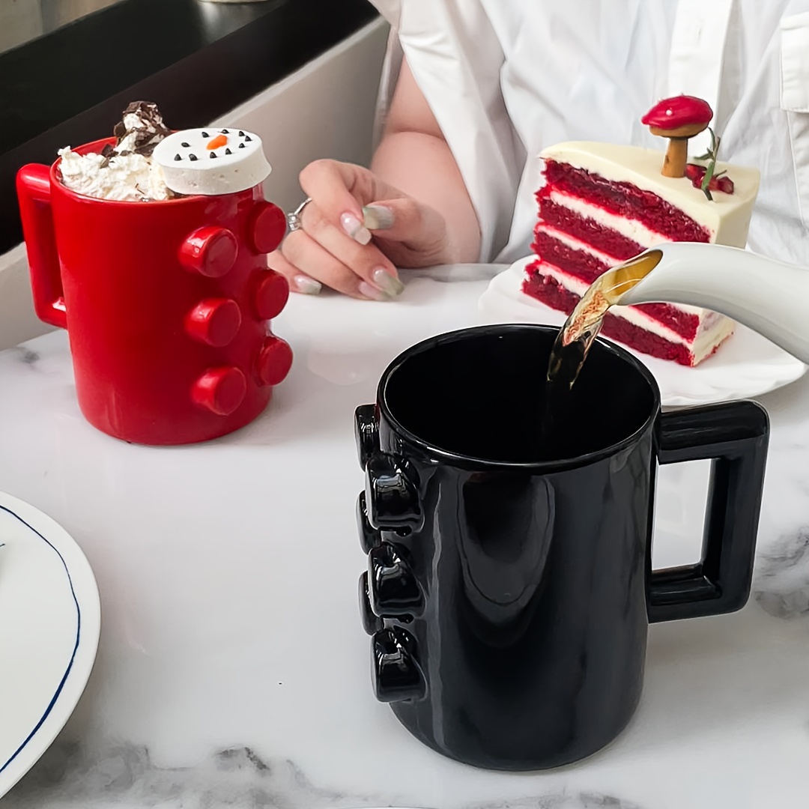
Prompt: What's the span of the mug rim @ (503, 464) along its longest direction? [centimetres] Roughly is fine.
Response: 8 cm.

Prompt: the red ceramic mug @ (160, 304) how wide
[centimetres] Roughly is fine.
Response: 10 cm.

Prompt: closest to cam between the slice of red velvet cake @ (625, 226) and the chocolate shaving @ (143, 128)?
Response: The chocolate shaving.

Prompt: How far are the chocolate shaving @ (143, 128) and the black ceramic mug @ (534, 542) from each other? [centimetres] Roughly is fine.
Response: 26 cm.

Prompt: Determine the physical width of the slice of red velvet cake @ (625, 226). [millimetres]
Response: 87 mm.

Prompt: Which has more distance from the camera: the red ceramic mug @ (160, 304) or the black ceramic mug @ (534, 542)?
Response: The red ceramic mug.

